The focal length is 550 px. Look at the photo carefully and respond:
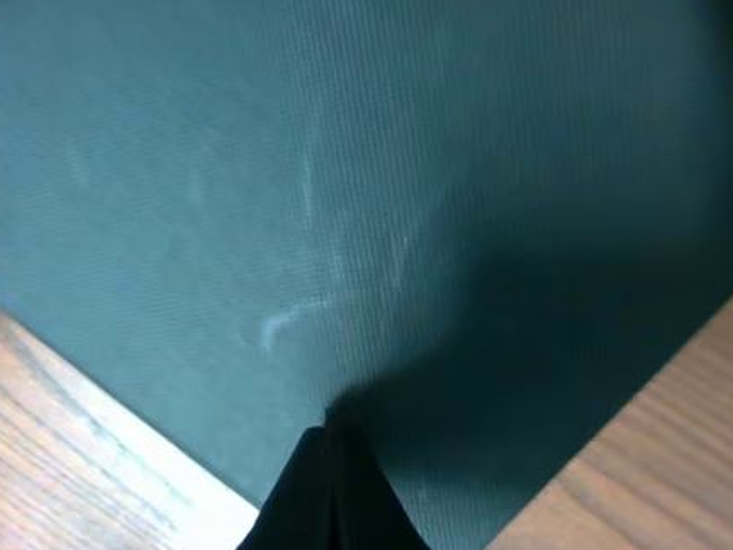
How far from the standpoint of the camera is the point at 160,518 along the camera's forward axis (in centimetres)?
20.9

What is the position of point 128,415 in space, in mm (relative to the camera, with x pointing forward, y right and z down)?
(201, -90, 53)

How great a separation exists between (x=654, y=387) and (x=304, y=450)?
0.129 metres

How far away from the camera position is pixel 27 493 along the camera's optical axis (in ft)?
0.710

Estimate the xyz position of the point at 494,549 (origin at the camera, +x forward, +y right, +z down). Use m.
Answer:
(0.191, 0.043, 0.093)

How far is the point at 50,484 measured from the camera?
214 millimetres

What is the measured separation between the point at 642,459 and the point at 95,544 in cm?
20.6

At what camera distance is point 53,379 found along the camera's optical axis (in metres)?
0.203

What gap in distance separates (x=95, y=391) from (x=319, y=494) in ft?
0.523

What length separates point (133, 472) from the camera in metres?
0.206

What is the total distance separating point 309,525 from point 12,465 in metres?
0.208

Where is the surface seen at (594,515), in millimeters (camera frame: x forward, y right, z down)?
(183, 74, 78)

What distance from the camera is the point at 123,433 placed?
20.3 cm

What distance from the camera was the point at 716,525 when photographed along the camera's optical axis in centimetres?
17.8

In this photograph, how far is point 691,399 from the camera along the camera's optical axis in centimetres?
17.1

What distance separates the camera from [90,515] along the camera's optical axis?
0.214 m

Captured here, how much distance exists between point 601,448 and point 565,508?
2.4 centimetres

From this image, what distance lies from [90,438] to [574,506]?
17.6 cm
